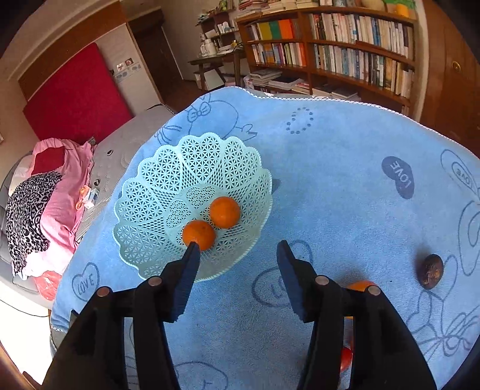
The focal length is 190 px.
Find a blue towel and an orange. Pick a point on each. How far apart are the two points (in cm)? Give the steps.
Blue towel: pixel (372, 193), depth: about 20.5 cm
Orange: pixel (224, 211), depth: about 21.8 cm
Difference in the image plane: about 20.2 cm
Depth difference = 21.8 - 20.5 = 1.3 cm
Straight-line distance = sqrt(difference in the image plane^2 + depth difference^2) = sqrt(20.2^2 + 1.3^2) = 20.2 cm
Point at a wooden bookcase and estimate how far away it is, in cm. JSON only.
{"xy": [370, 94], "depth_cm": 87.2}
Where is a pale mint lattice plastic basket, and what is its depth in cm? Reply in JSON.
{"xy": [175, 184], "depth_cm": 28.7}
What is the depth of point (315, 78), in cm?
113.8
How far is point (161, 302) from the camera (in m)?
0.065
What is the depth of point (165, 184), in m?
0.282
